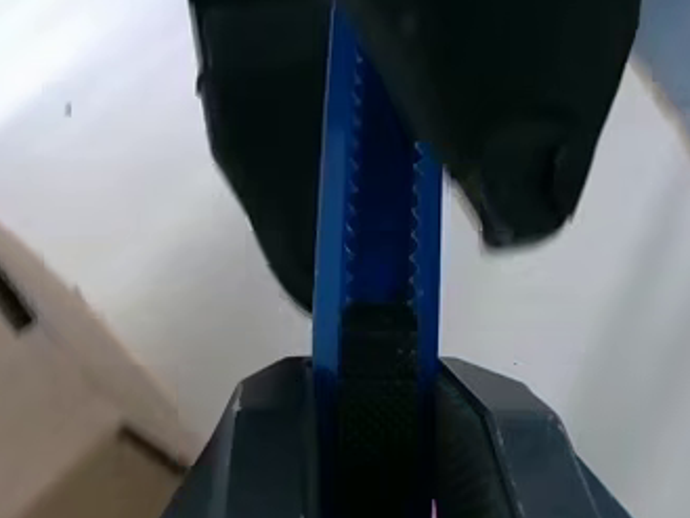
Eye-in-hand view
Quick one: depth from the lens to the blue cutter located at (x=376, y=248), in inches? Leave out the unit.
3.8
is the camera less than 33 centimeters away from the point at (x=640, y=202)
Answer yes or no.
yes
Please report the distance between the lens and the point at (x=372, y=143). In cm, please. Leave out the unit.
9.7
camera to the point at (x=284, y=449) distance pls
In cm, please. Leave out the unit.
7.0
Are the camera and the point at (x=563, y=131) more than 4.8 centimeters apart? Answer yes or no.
yes
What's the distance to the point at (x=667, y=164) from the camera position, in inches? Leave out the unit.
7.5
